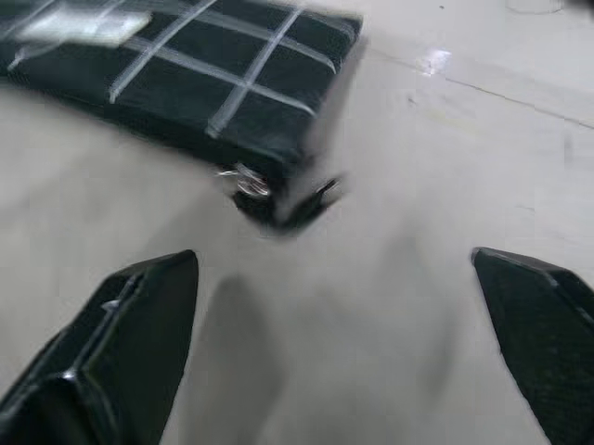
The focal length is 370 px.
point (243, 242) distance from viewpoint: 5 inches
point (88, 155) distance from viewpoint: 5 inches
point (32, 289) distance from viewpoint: 4 inches
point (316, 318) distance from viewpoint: 4 inches
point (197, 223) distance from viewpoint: 5 inches
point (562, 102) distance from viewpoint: 7 inches
